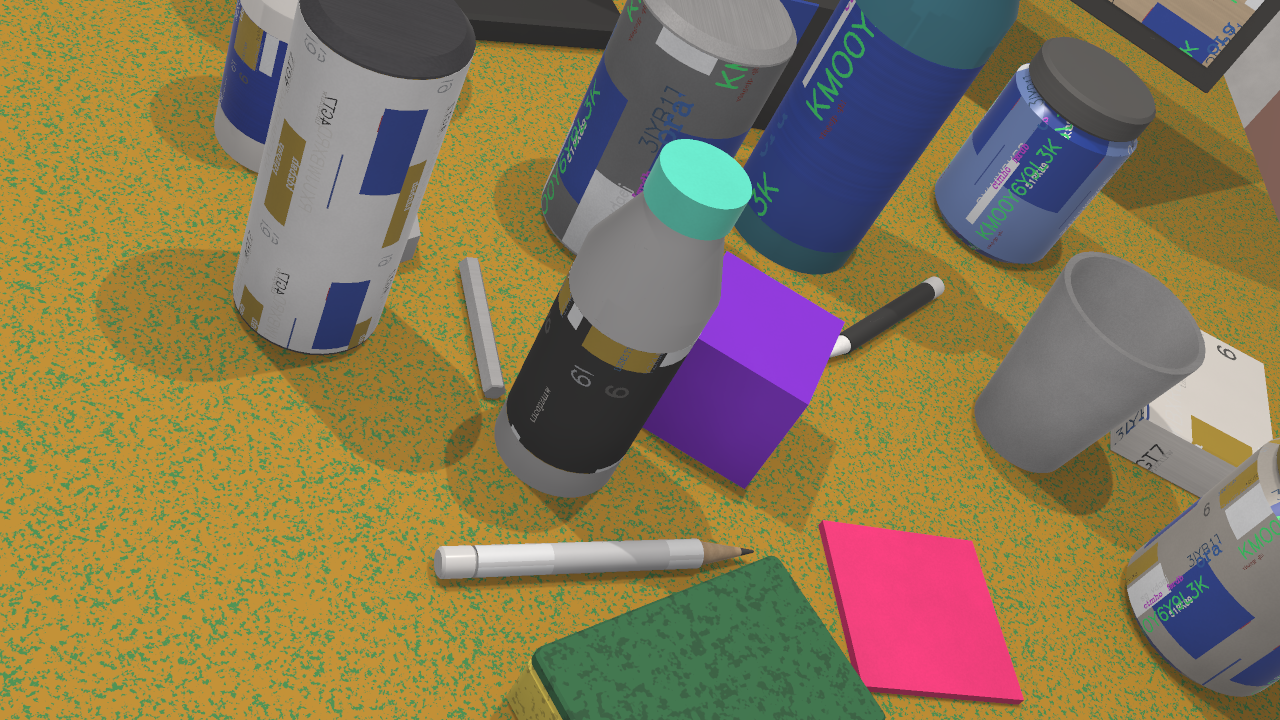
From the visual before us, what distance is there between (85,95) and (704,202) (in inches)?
10.72

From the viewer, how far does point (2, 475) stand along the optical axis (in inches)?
14.99

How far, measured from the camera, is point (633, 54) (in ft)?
1.567

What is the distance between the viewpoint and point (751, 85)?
0.476 metres

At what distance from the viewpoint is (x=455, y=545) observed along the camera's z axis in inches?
16.76

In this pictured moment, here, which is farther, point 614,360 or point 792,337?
point 792,337

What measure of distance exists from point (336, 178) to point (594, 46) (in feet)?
0.942

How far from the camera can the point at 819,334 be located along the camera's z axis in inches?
19.08

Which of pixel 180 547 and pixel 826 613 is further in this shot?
pixel 826 613

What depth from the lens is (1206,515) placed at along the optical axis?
50.0cm

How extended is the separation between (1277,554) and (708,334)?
0.224 meters

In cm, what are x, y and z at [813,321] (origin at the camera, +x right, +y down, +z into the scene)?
(6.7, -1.5, 48.8)

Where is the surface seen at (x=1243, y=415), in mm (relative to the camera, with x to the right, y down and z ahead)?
(290, 27, 613)

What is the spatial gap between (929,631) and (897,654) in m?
0.020

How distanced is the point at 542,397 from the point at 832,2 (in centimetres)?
29.1

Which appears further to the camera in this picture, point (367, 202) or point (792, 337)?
point (792, 337)

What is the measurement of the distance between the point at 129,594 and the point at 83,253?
13.7 centimetres

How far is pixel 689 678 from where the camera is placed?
0.390 m

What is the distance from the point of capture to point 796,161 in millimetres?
561

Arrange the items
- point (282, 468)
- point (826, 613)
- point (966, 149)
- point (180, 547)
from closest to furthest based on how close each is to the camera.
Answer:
1. point (180, 547)
2. point (282, 468)
3. point (826, 613)
4. point (966, 149)

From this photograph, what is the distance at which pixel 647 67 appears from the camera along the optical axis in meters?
0.475

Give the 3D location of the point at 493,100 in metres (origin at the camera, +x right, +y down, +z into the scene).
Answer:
(-0.068, -0.121, 0.592)

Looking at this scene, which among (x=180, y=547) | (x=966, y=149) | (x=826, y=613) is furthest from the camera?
(x=966, y=149)
